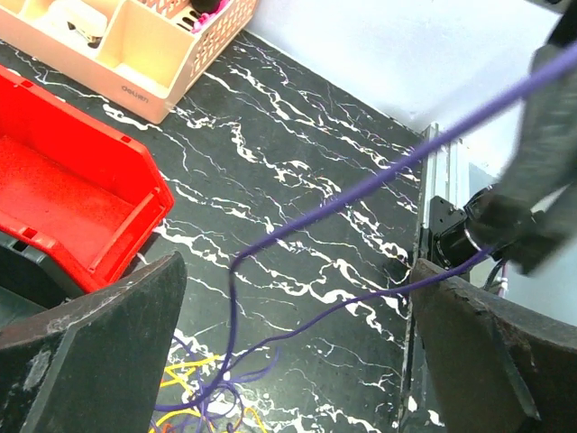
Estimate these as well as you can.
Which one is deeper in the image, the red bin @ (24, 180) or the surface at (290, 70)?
surface at (290, 70)
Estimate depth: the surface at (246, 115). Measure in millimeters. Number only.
532
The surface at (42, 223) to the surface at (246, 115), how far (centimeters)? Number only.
28.3
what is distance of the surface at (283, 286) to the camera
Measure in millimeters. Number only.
419
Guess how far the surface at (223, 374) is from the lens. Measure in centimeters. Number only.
34.0
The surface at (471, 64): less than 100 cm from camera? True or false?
true
